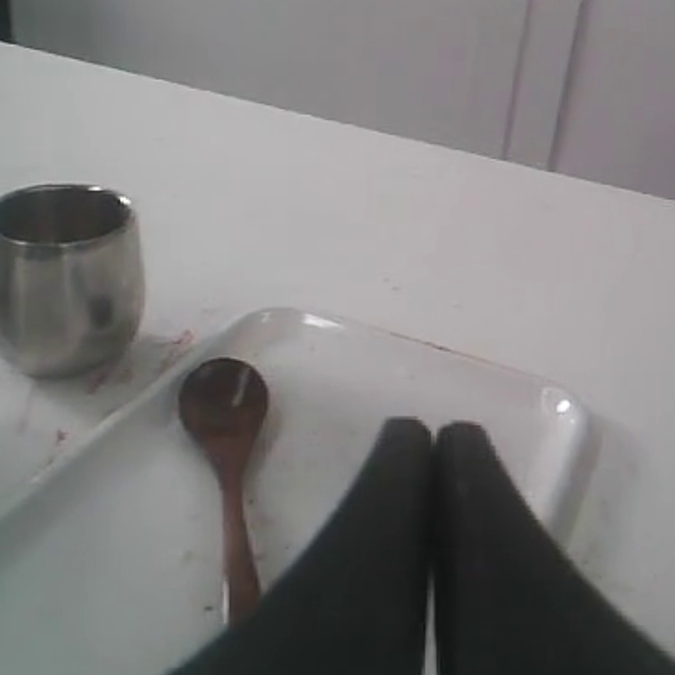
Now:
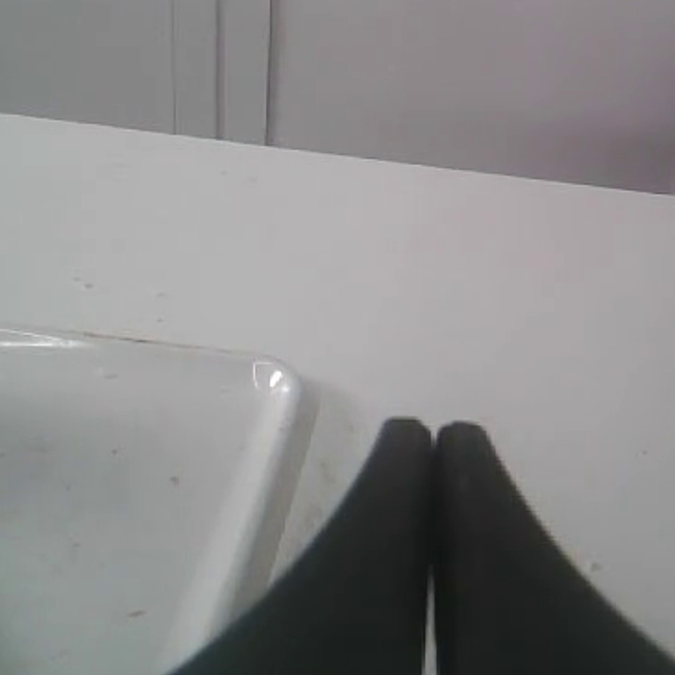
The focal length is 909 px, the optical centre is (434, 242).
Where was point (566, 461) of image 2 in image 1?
out of view
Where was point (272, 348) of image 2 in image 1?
[562, 377]
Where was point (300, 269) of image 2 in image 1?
[590, 300]
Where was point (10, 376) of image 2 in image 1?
[326, 362]
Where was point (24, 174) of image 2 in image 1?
[345, 178]
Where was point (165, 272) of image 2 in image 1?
[463, 286]
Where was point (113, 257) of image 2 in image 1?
[418, 265]
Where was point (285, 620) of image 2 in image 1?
on the gripper
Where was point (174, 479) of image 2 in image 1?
hidden
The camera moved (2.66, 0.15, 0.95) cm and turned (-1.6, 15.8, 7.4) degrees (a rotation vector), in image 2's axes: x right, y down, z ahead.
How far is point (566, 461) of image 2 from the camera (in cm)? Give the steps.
In image 1: out of view, so can't triangulate
Estimated depth ≈ 43.7 cm
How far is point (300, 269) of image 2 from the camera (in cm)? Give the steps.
In image 1: (590, 300)
Lens distortion: small
Corrected for the turn = (590, 300) rotated by (1.6, -15.8, -7.4) degrees = (343, 270)
Parallax in x = 343 − 300 = 43 px
Pixels from centre = 343 − 434 = -91 px
Depth = (focal length × move right − pixels from centre × move ahead) / parallax = (909 × 2.66 − (-91) × 0.95) / 43 = (2417.94 − (-86.45)) / 43 = 2504.39 / 43 = 58.2 cm
